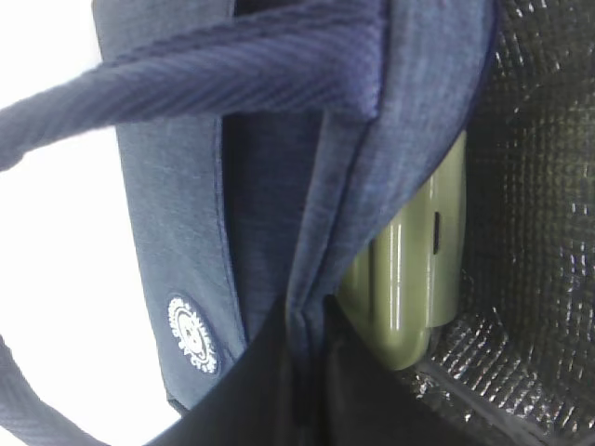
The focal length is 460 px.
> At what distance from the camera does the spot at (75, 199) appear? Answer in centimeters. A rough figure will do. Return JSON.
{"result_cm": 26}
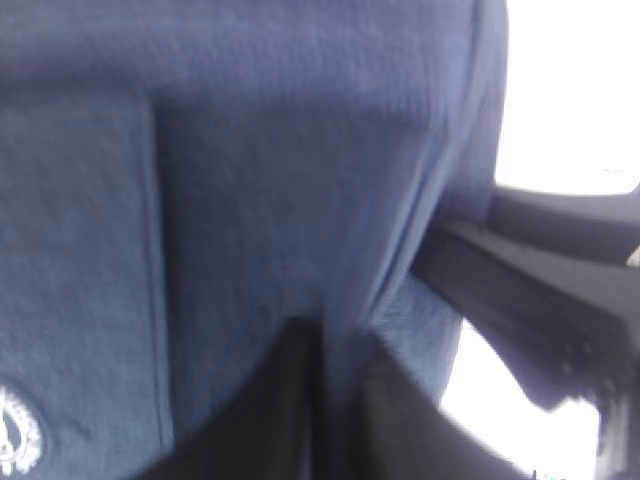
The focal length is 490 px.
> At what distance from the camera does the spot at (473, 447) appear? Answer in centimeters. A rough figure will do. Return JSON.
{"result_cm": 7}
